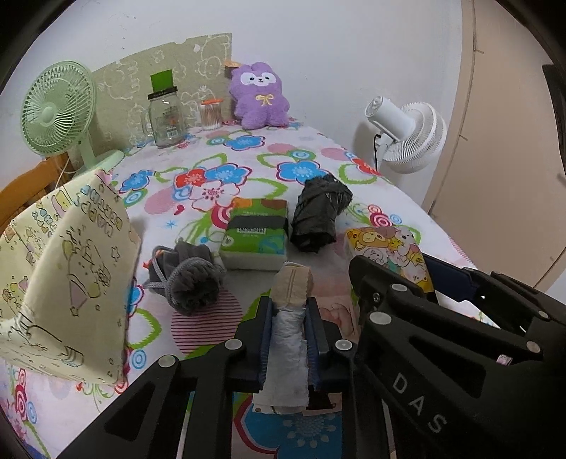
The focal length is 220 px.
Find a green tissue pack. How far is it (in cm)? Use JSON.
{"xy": [254, 243], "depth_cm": 17.0}
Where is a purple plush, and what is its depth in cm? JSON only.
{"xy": [262, 106], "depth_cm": 43.4}
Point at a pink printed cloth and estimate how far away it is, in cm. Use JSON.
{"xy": [177, 191], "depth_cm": 27.4}
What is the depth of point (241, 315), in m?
0.155
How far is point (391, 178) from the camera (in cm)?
97.3
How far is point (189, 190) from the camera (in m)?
0.272
